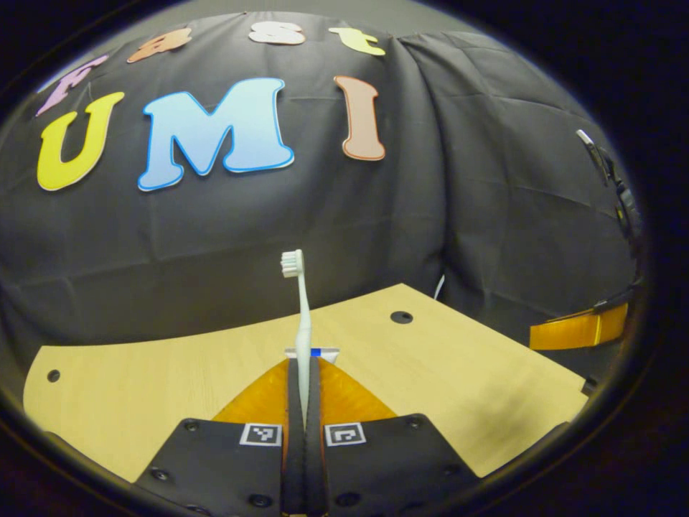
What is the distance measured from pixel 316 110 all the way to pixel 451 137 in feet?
1.799

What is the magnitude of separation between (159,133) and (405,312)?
87.9 cm

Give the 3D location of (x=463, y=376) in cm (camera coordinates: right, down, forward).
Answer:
(26.1, 26.5, 36.9)

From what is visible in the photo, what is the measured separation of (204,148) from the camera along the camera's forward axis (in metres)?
0.433

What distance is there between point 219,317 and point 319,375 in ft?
1.838

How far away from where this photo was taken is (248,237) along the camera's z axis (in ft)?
1.806

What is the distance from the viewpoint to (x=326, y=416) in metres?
0.071

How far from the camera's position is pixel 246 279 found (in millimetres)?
568

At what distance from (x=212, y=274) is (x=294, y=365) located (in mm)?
507

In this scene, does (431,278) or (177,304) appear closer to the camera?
(177,304)

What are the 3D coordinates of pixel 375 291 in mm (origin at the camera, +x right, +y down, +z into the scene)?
(116, 133, 825)

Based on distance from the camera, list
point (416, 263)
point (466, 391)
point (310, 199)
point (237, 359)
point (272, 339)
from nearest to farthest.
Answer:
1. point (466, 391)
2. point (237, 359)
3. point (272, 339)
4. point (310, 199)
5. point (416, 263)

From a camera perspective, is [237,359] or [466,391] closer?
[466,391]

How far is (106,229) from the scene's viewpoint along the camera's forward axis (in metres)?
0.331

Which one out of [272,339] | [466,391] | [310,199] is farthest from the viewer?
[310,199]

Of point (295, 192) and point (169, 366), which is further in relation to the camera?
point (295, 192)

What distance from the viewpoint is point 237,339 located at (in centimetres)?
47.9

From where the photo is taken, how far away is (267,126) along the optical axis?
19.83 inches

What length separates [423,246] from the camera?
2.921ft

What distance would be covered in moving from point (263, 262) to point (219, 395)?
0.394 meters

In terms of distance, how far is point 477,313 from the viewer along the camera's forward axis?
81.0cm

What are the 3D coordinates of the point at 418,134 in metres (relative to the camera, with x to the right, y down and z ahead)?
(0.302, -0.526, 0.727)

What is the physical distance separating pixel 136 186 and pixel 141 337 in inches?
18.74
